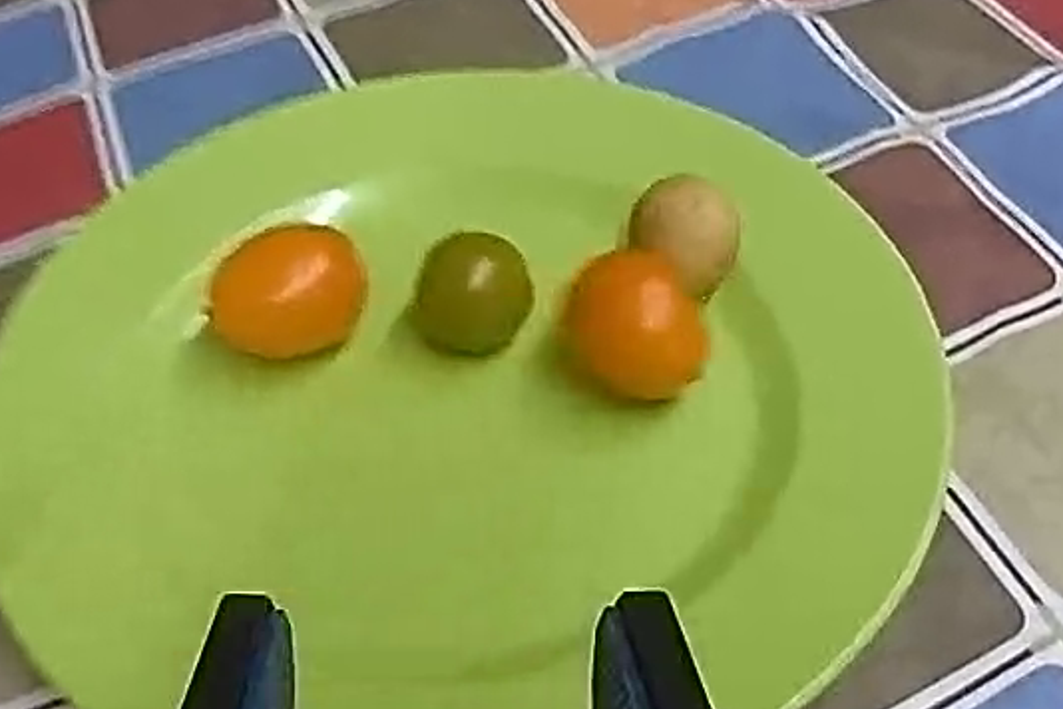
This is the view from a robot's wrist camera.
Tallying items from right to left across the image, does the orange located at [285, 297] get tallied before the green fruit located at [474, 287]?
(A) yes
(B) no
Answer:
B
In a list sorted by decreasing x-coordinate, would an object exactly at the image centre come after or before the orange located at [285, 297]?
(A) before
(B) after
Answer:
A
